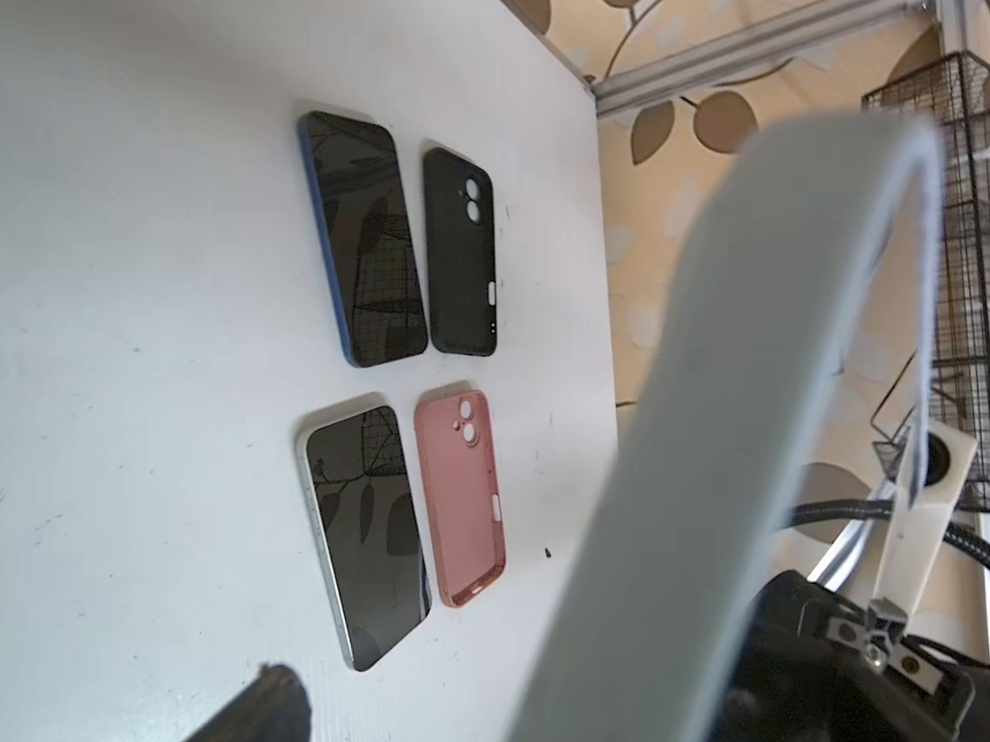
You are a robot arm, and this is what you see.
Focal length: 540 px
Q: On the screen, which way vertically is the black case at (463, 267) from the phone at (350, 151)? Up or down?
A) down B) up
A: A
Q: gripper right or left of the black case at (463, 267)?
A) right B) left
A: A
Q: From the camera's view, is my hand to the right of the phone?
A) No B) Yes
A: B
